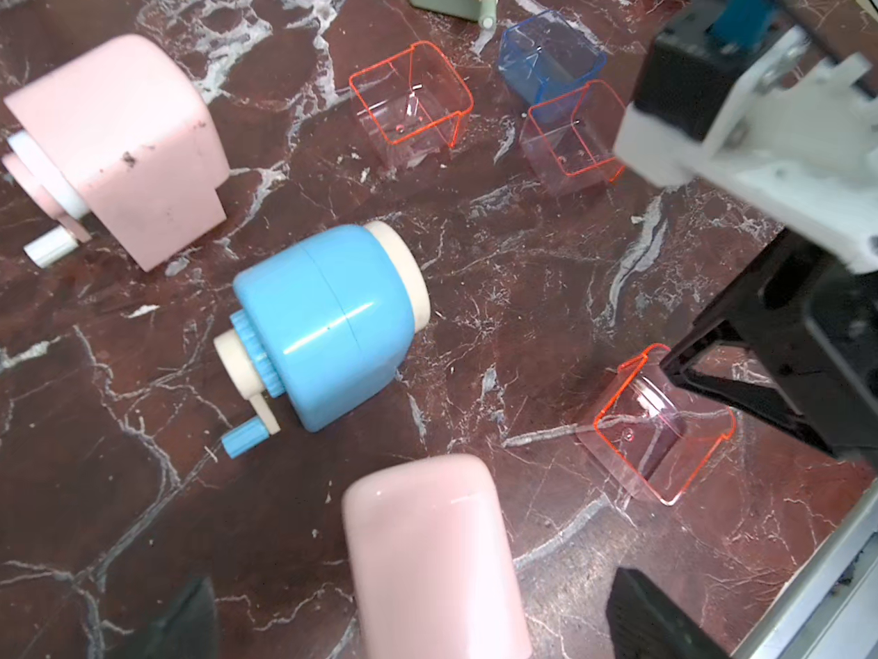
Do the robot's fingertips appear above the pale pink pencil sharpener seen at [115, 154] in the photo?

No.

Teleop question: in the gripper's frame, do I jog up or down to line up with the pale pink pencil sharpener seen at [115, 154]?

To aim directly at the pale pink pencil sharpener seen at [115, 154], the end effector must shift, in its own frame, up.

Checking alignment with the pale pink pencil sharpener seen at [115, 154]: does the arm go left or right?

Measured against the claw, the pale pink pencil sharpener seen at [115, 154] lies left.

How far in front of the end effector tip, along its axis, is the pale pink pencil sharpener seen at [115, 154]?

The fingertips would come level with the pale pink pencil sharpener seen at [115, 154] after a forward move of 160 millimeters.

